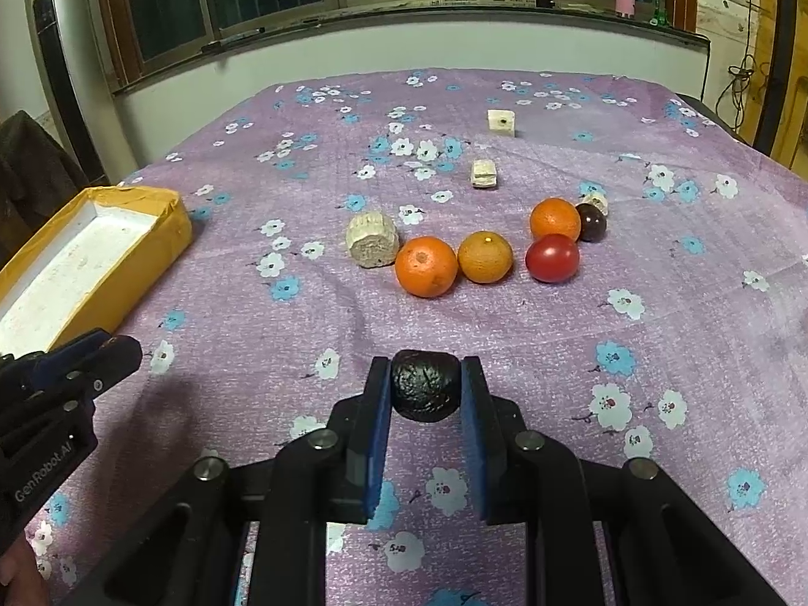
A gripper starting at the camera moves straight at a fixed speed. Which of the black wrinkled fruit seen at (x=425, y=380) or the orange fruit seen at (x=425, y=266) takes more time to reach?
The orange fruit.

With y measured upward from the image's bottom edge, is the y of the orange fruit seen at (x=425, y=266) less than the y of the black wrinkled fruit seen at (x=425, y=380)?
No.

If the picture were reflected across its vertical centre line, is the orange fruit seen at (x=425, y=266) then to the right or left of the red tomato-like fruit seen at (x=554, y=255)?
Right.

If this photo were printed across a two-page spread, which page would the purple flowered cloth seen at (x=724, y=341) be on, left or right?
Right.

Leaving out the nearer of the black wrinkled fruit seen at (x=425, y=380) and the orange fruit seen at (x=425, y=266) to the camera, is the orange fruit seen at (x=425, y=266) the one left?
Yes.

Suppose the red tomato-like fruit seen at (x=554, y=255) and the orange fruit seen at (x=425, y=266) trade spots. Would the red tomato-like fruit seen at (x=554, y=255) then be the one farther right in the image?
No.

